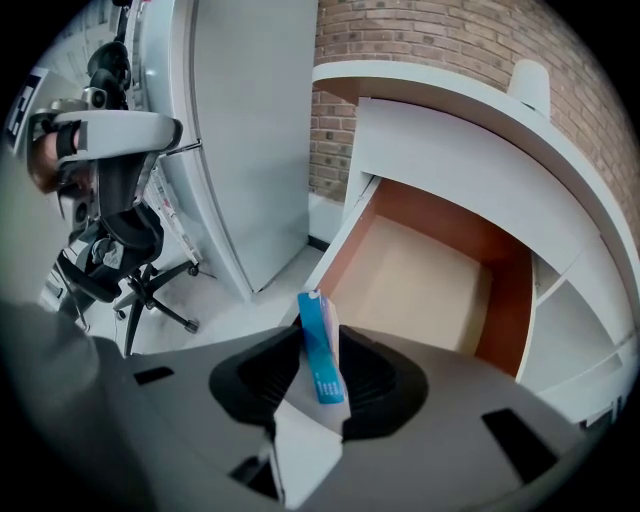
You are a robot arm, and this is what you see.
Next: the open drawer @ (420,281) or the spot at pixel (306,277), which is closer to the camera? The open drawer @ (420,281)
